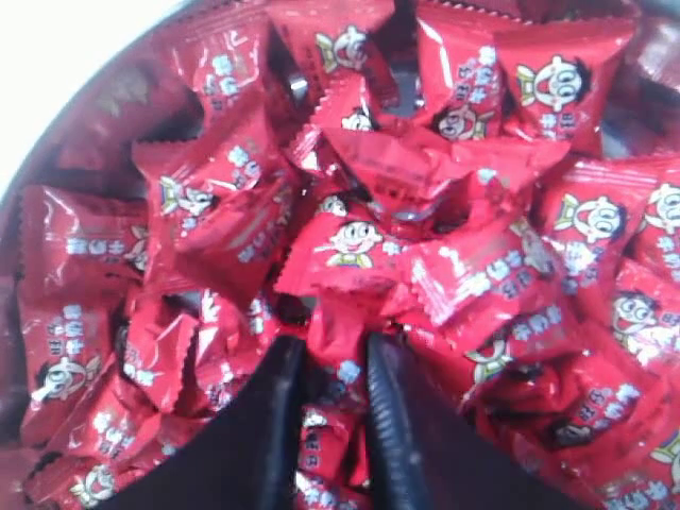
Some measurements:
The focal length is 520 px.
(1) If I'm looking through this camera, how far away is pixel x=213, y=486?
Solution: That's 6.3 centimeters.
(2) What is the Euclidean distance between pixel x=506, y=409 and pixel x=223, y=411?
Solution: Looks like 8.0 centimeters.
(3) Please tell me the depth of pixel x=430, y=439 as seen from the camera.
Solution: Somewhere near 7.5 centimeters.
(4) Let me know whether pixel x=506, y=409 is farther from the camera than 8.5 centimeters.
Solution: Yes
